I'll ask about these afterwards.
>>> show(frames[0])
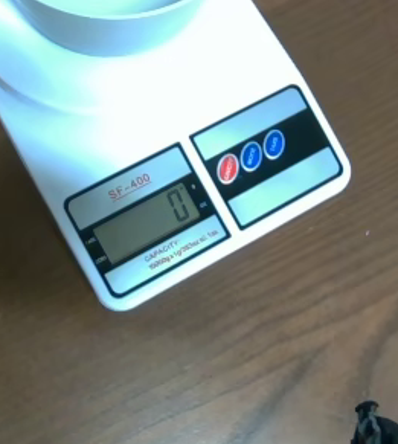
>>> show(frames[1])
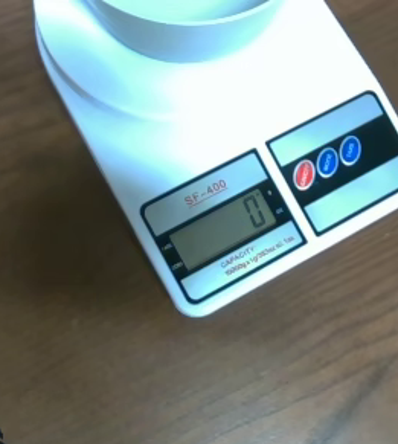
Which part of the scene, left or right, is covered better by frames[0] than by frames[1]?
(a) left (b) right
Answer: (b) right
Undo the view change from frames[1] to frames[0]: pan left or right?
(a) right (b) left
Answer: (b) left
